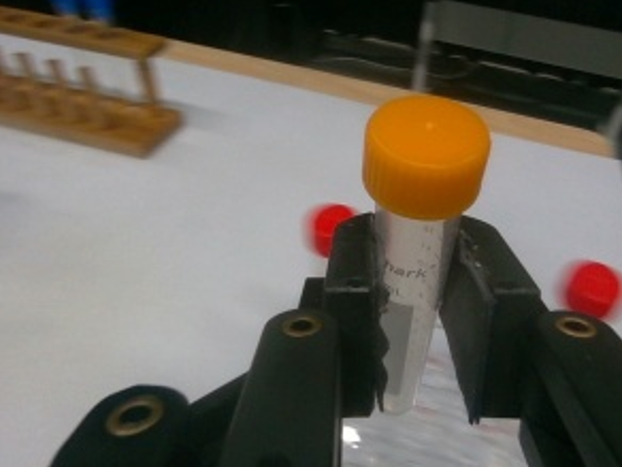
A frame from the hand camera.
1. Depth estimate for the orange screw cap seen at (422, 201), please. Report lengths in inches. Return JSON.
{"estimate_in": 2.4}
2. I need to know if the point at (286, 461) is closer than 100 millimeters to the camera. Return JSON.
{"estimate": true}
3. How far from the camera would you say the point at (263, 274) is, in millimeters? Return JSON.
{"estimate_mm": 328}
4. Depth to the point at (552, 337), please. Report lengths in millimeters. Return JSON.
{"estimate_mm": 64}
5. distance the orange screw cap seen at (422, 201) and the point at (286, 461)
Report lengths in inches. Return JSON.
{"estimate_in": 1.4}
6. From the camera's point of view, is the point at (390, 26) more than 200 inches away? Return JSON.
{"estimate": false}
